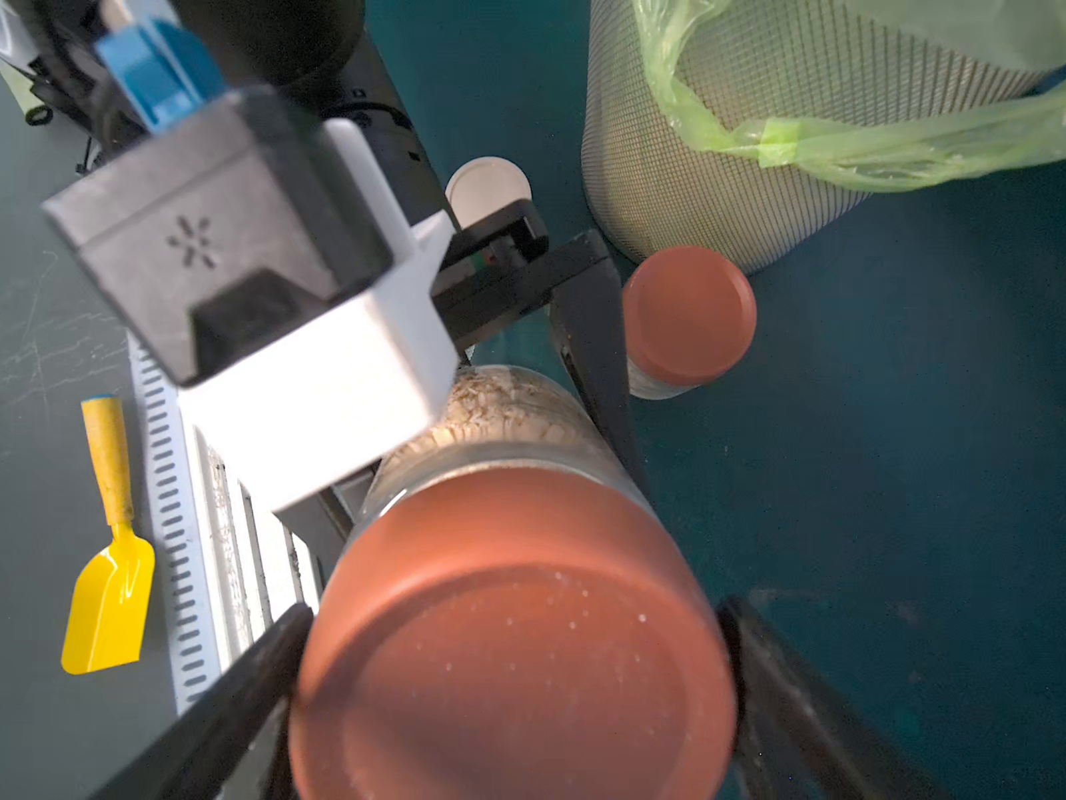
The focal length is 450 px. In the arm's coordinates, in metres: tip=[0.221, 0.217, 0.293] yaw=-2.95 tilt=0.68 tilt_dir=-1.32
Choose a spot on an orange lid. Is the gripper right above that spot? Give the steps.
Orange lid: pixel (689, 298)
Where the gripper would land: (504, 630)
Error right in the picture ~ 0.109 m
Error up in the picture ~ 0.135 m
Picture right, in the arm's axes = (cos(yaw), sin(yaw)) = (cos(-2.95), sin(-2.95)) = (-0.982, -0.190)
Picture up, in the arm's axes = (-sin(yaw), cos(yaw)) = (0.190, -0.982)
Move = error right * picture right + error up * picture up = 0.109 * (-0.982, -0.190) + 0.135 * (0.190, -0.982) = (-0.081, -0.153) m
Target = tip + move = (0.221, 0.217) + (-0.081, -0.153) = (0.140, 0.064) m
Distance to move = sqrt((-0.081)**2 + (-0.153)**2) = 0.173 m
Lined up (within 0.02 m)? 0.173 >= 0.02, so no
